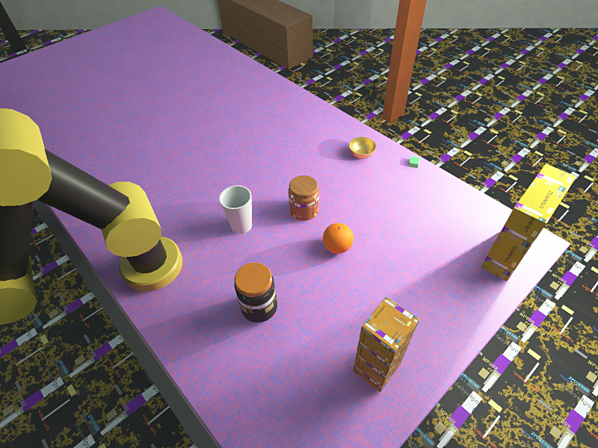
Query: Let me know the depth of the box at column 383, row 343. [centimetres]
Result: 64.2
Query: In this image, which is closer: the cup at column 240, row 214 or the bowl at column 362, row 147?
Result: cup
Query: Give me the depth of the surface at column 300, row 209. [centimetres]
Result: 102.4
Query: Does the camera see the surface at column 235, row 324 from a shorter distance than the surface at column 291, row 223?
Result: yes
Query: Estimate the camera's range to the surface at column 91, row 60. [centimetres]
Result: 162.8
Query: How far is the surface at column 24, row 187 from where the picture was taken (centimetres)?
Result: 63.3
Query: What's the distance between the box at column 383, row 343 and the cup at column 240, row 214 (centimetres)?
Result: 47.8
Query: Would you say the surface at column 495, row 262 lies more than 200 cm from where the camera is?
Result: no
